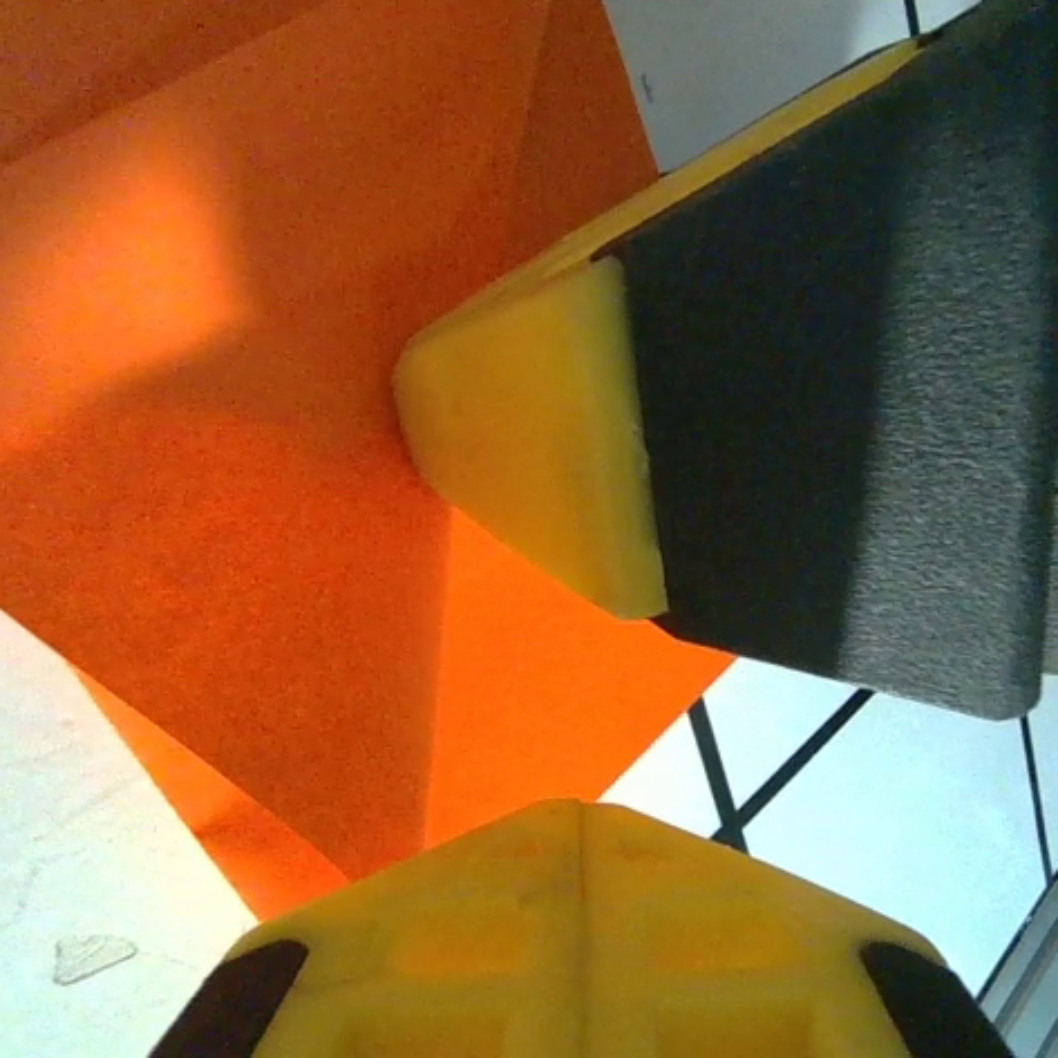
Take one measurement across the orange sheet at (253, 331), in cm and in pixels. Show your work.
Real span ≈ 9.0 cm
Edge pixels: (161, 60), (426, 834)
Apparent span = sqrt((426 - 161)^2 + (834 - 60)^2) = 818 px
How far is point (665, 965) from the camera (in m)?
0.06
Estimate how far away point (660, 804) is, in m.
0.14
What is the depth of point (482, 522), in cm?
9.5
